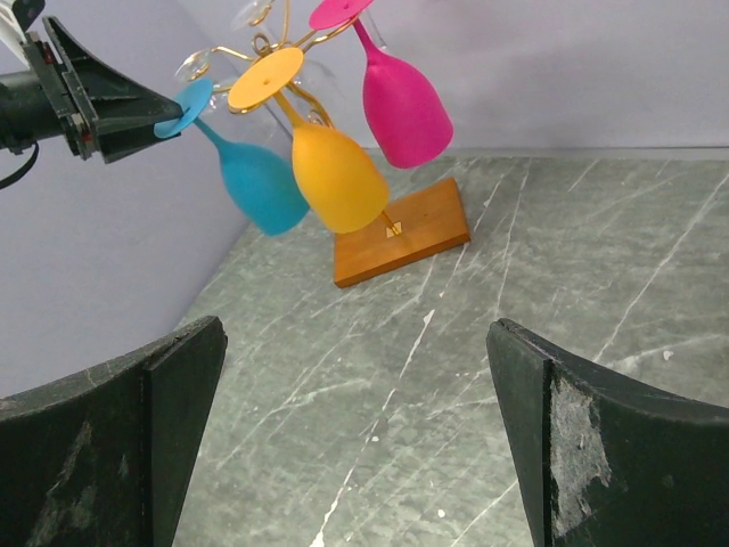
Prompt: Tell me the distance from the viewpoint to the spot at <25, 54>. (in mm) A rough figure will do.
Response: 368

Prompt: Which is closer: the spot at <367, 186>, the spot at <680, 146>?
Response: spot at <367, 186>

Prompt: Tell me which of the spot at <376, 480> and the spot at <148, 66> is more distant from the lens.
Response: spot at <148, 66>

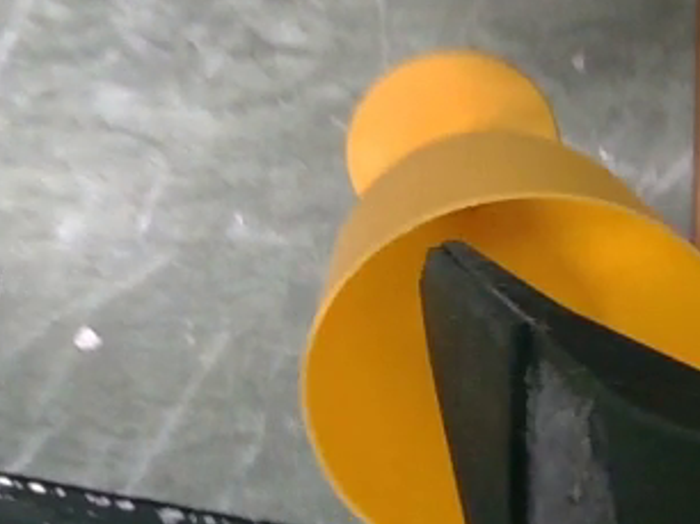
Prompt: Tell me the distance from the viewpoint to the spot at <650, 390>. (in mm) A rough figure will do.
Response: 90

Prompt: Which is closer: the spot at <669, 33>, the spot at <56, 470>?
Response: spot at <669, 33>

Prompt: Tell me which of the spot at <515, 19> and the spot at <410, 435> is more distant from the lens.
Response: spot at <515, 19>

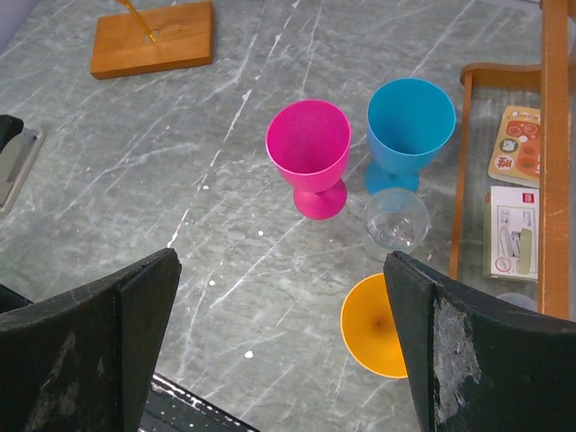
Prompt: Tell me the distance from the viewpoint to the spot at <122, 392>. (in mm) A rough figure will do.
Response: 98

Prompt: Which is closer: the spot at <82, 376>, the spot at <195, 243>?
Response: spot at <82, 376>

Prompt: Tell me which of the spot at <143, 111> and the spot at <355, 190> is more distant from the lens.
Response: spot at <143, 111>

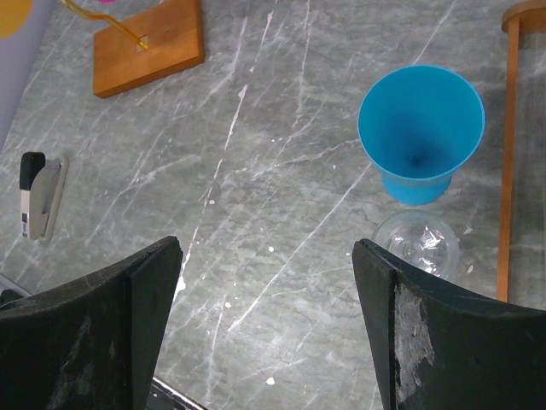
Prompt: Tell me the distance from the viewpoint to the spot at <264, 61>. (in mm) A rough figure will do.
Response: 479

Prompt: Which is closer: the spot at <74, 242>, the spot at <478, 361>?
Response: spot at <478, 361>

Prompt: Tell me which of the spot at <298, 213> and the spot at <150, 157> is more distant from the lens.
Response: spot at <150, 157>

